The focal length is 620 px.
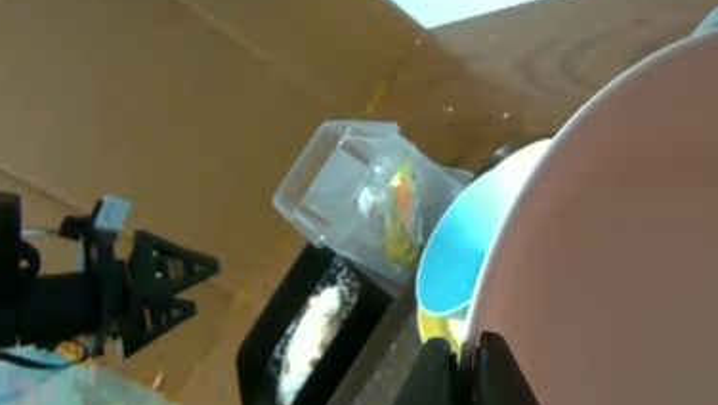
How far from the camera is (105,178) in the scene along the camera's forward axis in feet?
3.578

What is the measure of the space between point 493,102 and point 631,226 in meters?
0.572

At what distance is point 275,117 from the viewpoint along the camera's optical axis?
1.134 meters

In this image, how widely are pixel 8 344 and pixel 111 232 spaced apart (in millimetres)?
119

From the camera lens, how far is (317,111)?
45.27 inches

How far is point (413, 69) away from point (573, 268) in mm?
976

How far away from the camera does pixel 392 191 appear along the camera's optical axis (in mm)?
683

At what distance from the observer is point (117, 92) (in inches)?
42.20

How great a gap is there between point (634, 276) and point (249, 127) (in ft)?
3.427

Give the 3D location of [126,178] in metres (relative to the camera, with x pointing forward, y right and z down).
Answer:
(1.098, -0.380, -0.042)

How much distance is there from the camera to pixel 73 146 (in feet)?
3.516

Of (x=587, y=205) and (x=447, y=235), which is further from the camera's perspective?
(x=447, y=235)

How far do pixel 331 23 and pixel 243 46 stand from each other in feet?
0.527

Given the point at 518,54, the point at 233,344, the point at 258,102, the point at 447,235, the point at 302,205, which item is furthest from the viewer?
the point at 258,102

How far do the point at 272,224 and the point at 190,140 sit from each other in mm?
204

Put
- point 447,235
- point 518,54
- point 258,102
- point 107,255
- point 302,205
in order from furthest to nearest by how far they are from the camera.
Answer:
1. point 258,102
2. point 302,205
3. point 518,54
4. point 107,255
5. point 447,235

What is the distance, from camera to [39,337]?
1.808ft

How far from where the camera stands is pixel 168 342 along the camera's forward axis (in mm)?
1167

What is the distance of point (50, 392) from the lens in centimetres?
115.3

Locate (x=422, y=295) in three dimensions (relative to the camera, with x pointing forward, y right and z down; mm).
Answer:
(451, 47, 66)

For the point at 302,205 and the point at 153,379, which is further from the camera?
the point at 153,379

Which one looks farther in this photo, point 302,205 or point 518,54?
point 302,205

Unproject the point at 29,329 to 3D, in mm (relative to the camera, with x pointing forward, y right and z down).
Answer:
(546, -260, 100)
